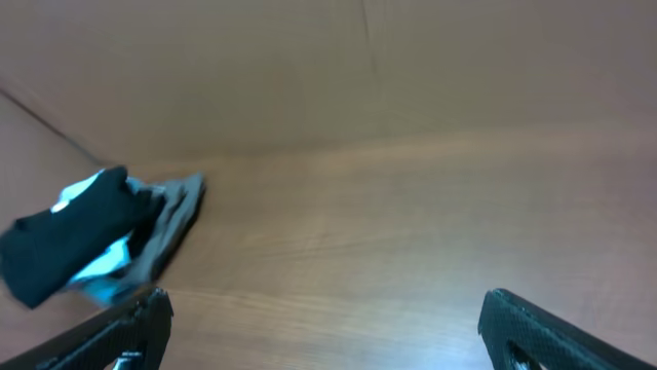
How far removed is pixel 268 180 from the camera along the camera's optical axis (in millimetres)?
775

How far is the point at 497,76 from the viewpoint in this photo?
1.933 feet

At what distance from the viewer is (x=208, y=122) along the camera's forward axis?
2.643 feet

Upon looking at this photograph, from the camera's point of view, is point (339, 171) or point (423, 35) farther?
point (339, 171)

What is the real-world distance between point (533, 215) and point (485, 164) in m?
0.131

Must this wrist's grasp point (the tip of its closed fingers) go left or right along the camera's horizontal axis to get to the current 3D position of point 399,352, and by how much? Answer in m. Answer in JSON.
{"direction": "right", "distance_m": 0.103}

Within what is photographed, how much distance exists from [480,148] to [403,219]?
0.220m

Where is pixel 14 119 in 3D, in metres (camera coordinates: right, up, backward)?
(-0.821, 0.169, -0.873)

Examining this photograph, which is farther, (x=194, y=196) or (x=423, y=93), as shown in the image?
(x=194, y=196)

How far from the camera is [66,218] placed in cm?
62.3

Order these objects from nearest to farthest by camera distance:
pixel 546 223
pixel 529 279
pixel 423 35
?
pixel 529 279, pixel 546 223, pixel 423 35

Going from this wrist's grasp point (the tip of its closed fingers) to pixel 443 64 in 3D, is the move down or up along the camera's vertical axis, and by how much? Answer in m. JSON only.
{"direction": "up", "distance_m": 0.247}

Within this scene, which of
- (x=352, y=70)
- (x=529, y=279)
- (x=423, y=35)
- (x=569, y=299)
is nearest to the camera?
(x=569, y=299)

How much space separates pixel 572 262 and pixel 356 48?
1.568 feet

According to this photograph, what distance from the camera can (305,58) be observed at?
629 mm

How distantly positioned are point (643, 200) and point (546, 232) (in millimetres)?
147

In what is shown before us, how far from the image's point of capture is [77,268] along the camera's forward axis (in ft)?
1.899

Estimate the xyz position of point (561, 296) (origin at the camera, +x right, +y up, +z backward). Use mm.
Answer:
(317, -152, -444)

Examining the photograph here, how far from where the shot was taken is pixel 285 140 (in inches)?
31.73

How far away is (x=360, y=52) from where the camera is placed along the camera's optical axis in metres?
0.603

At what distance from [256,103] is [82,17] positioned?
36.6 cm

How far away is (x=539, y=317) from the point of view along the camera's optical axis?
0.072m

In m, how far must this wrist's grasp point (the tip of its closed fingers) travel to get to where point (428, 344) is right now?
0.426

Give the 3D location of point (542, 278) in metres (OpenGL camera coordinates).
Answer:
(0.307, -0.133, -0.466)

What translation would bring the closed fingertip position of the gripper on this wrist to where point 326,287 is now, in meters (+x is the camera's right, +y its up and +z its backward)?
(0.003, -0.137, -0.458)

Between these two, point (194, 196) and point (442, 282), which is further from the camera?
point (194, 196)

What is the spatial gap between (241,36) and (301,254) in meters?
0.419
